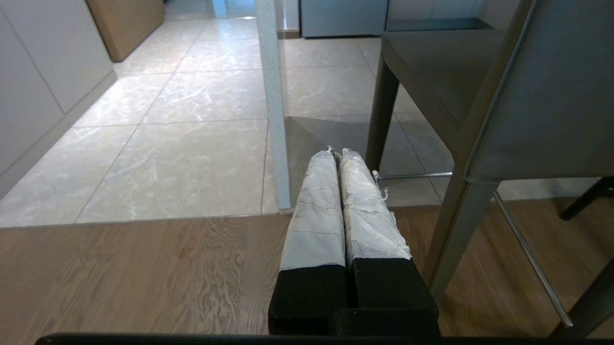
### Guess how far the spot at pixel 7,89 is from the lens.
107.7 centimetres.

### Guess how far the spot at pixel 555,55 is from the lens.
25.4 centimetres.

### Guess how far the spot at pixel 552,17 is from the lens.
23.5 centimetres.

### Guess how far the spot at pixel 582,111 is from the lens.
29.1 centimetres.

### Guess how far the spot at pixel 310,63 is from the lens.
190.6 centimetres.

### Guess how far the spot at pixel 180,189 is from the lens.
108.0 centimetres.

